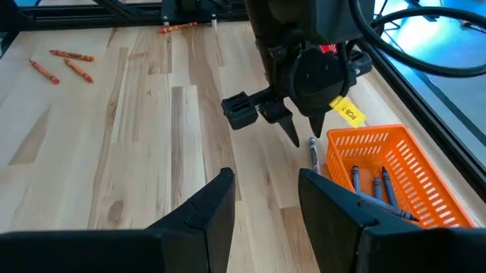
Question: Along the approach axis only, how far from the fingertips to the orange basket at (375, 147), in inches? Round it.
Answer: Approx. 9 inches.

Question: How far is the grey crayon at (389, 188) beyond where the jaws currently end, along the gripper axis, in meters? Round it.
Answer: About 0.18 meters, forward only.

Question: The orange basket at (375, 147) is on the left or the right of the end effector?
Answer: The answer is right.

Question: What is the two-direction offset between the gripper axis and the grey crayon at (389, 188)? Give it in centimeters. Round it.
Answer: Shift 17 centimeters to the right and 12 centimeters down.

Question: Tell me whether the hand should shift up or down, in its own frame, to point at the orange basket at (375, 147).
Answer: The gripper should go down.

